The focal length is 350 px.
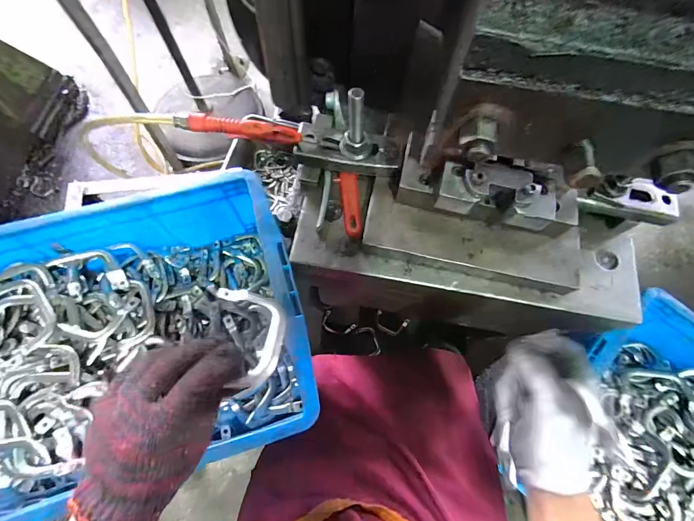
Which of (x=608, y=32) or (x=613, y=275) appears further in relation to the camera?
(x=613, y=275)

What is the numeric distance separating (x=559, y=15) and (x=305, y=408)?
1.294 ft

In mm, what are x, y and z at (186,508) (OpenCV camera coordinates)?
(-452, 700, 997)

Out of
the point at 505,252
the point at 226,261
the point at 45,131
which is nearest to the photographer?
the point at 505,252

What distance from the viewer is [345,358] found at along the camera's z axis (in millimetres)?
745

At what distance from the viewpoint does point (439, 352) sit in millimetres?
638

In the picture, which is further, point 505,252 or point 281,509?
point 281,509

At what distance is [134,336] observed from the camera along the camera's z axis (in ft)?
1.635

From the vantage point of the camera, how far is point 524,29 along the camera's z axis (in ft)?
0.620

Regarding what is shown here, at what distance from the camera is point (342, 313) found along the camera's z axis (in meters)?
1.195

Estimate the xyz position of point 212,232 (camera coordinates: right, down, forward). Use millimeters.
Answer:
(-228, -47, 598)

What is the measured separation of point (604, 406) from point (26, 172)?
192.9cm

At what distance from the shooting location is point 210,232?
1.953ft

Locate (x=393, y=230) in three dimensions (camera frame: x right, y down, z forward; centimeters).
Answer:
(5.8, -3.7, 42.7)

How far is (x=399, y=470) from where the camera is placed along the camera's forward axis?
18.99 inches

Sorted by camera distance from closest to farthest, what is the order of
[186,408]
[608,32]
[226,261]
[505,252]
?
[608,32] < [186,408] < [505,252] < [226,261]

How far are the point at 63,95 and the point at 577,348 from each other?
199.5cm

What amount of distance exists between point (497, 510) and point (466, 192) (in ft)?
1.324

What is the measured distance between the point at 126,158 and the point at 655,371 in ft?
5.834

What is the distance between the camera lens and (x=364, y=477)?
490 mm

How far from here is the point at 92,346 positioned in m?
0.480

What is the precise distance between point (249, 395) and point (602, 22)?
54.2cm

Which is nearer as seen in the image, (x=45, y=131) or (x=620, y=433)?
(x=620, y=433)
